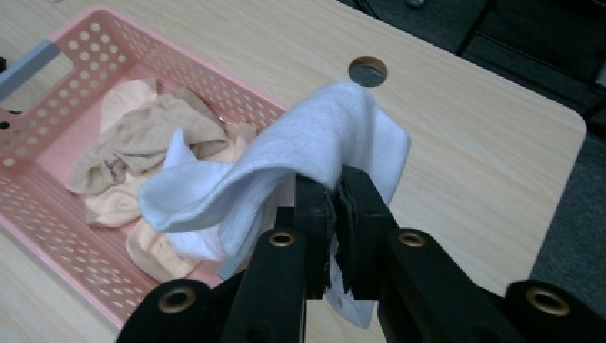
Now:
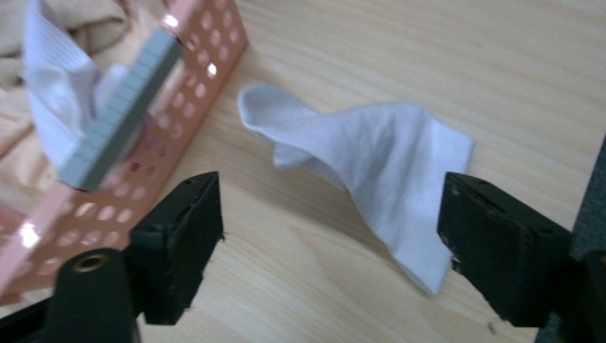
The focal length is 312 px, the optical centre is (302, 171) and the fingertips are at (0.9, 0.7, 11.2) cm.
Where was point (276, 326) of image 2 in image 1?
out of view
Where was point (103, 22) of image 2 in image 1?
[212, 142]
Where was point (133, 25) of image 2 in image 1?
[230, 144]
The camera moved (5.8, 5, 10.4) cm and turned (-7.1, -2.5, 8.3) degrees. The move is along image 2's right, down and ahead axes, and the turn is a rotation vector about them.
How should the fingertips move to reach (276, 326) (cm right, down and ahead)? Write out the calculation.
Same point in image 1: out of view, so can't triangulate
Depth ~ 18.0 cm
Right of the camera = (x - centre x) * depth / focal length = (276 - 302) * 18.0 / 312 = -1.5 cm
Down from the camera = (y - centre y) * depth / focal length = (326 - 171) * 18.0 / 312 = 8.9 cm
From the fingertips = (right, down, depth) - fingertips = (-1.5, 8.9, 18.0) - (0.9, 0.7, 11.2) = (-2.4, 8.2, 6.8) cm
Between the fingers? no
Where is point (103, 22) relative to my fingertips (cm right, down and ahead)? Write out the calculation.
Same point in image 1: (212, 142)
Lens distortion: small
Without the rotation = (212, 142) rotated by (7.1, 2.5, -8.3) degrees = (219, 116)
Disparity in x = 219 - 103 = 116 px
Pixels from centre = 219 - 302 = -83 px
Depth = (focal length * move right - pixels from centre * move ahead) / disparity = (312 * 5.8 - (-83) * 10.4) / 116 = (1809.6 - (-863.2)) / 116 = 2672.8 / 116 = 23.0 cm
Right of the camera ~ -14.8 cm
Down from the camera ~ -11.1 cm
From the fingertips = (right, down, depth) - fingertips = (-14.8, -11.1, 23.0) - (0.9, 0.7, 11.2) = (-15.7, -11.8, 11.8) cm
Between the fingers? no
